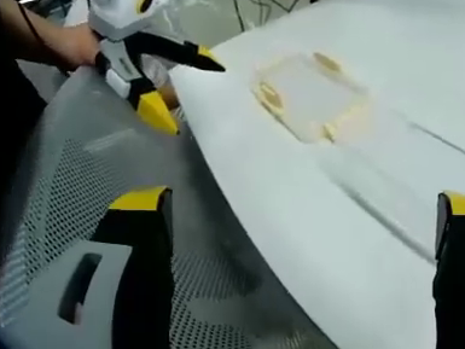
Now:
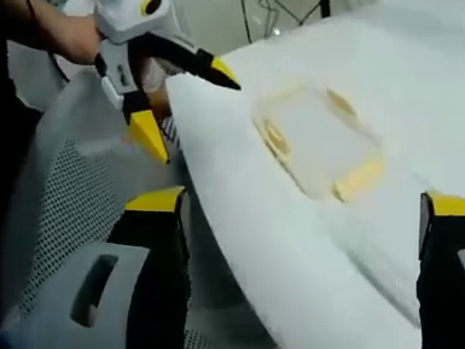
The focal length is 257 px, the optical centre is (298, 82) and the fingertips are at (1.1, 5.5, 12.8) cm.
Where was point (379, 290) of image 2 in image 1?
[377, 216]
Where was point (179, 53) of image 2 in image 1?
[169, 47]
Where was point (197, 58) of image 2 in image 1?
[184, 48]
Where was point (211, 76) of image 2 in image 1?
[201, 63]
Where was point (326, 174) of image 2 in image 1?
[317, 122]
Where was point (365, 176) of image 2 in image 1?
[354, 119]
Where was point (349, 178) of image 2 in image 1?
[339, 122]
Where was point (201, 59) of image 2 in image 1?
[187, 49]
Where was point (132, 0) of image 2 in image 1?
[127, 1]
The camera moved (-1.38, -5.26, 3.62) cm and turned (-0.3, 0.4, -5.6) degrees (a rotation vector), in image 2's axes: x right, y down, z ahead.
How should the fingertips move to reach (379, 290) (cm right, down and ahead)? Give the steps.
Same point in image 1: (377, 216)
Lens distortion: too large to triangulate
Depth ≈ 15.1 cm
Right of the camera ≈ 6.6 cm
Down from the camera ≈ 17.1 cm
Offset = (right, down, depth) - fingertips = (6.6, 17.1, 15.1) - (1.1, 5.5, 12.8) = (5.5, 11.6, 2.3) cm
Would closing now pinch that exact spot? no
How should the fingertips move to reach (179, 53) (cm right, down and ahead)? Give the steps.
Same point in image 1: (169, 47)
Lens distortion: too large to triangulate
Depth ≈ 27.2 cm
Right of the camera ≈ -13.8 cm
Down from the camera ≈ -3.3 cm
Offset = (right, down, depth) - fingertips = (-13.8, -3.3, 27.2) - (1.1, 5.5, 12.8) = (-14.9, -8.8, 14.4) cm
Would closing now pinch that exact spot? no
